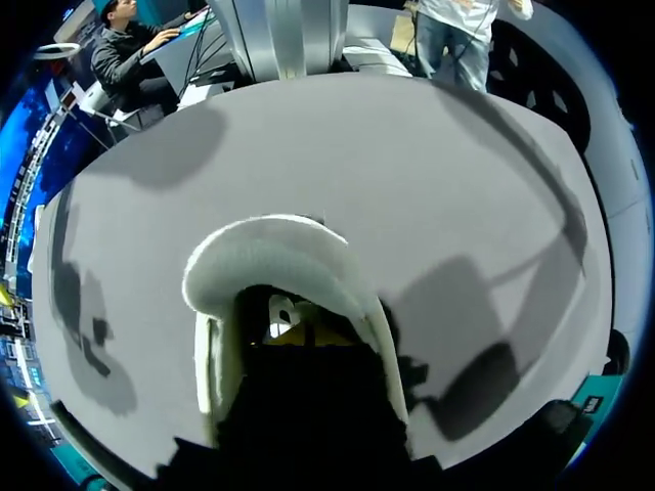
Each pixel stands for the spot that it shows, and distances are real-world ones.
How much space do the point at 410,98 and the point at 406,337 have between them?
26.7 cm

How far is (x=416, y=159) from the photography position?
7.29 inches

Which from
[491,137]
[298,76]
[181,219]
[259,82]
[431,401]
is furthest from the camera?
[259,82]

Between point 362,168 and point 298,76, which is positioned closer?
point 362,168

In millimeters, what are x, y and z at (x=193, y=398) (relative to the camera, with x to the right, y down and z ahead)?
(-113, 138, 132)

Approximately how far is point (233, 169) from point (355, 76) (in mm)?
204

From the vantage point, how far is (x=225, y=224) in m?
0.172

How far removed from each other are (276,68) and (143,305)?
23.11 inches

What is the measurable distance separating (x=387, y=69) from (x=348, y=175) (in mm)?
681

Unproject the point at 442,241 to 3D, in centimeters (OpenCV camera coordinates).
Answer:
(10.4, -0.2, 16.4)

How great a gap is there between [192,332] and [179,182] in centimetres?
15.0

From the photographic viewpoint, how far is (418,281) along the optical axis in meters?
0.156

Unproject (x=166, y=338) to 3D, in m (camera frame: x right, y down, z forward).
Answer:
(-0.140, 0.085, 0.147)

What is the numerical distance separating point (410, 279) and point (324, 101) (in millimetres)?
206

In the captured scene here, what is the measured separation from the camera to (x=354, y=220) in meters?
0.170

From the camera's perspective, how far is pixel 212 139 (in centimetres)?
19.9

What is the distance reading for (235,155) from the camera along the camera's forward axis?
19.0 cm

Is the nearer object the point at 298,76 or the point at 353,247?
the point at 353,247

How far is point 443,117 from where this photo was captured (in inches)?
7.98

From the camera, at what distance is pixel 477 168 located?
0.184 metres

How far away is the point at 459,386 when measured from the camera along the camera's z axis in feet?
0.427

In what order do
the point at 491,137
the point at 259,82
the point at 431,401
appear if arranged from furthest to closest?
the point at 259,82, the point at 491,137, the point at 431,401

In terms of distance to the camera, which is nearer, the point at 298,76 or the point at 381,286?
the point at 381,286
